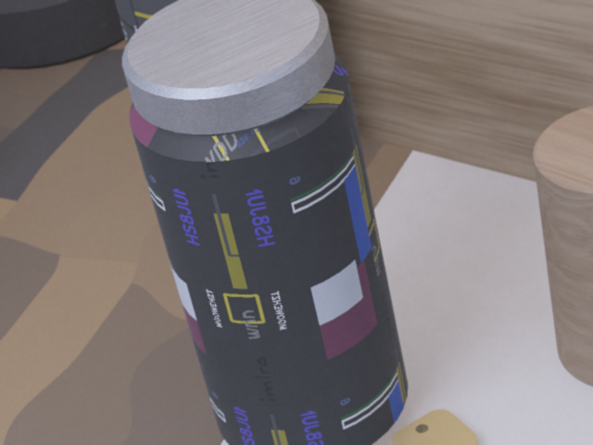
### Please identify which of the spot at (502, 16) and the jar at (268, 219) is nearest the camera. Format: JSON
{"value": "jar at (268, 219)"}

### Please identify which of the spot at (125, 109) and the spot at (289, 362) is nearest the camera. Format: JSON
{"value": "spot at (289, 362)"}

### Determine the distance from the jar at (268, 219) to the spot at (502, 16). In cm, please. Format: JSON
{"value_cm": 15.9}

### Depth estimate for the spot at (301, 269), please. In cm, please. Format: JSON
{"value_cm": 47.5}

